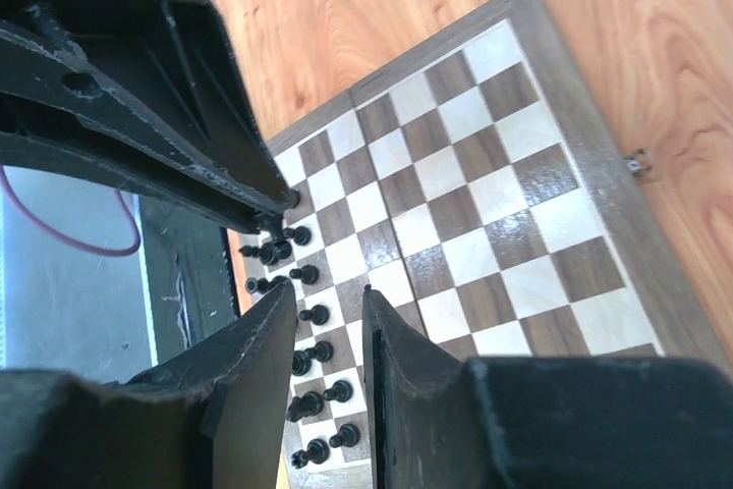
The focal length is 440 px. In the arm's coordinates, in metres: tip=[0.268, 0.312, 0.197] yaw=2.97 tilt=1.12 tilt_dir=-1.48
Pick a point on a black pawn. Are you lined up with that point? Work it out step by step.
Black pawn: at (318, 452)
Where the gripper would land, going straight down: (454, 307)
Gap right in the image ~ -0.104 m
Gap up in the image ~ -0.102 m
Image right, in the arm's axes = (cos(yaw), sin(yaw)) = (cos(2.97), sin(2.97)) = (-0.985, 0.171)
Image up, in the arm's axes = (-sin(yaw), cos(yaw)) = (-0.171, -0.985)
Move = gap right * image right + gap up * image up = -0.104 * (-0.985, 0.171) + (-0.102) * (-0.171, -0.985) = (0.120, 0.083) m
Target = tip + move = (0.268, 0.312) + (0.120, 0.083) = (0.388, 0.395) m
Distance to move = sqrt(0.120**2 + 0.083**2) = 0.146 m
Lined up (within 0.02 m)? 0.146 >= 0.02, so no
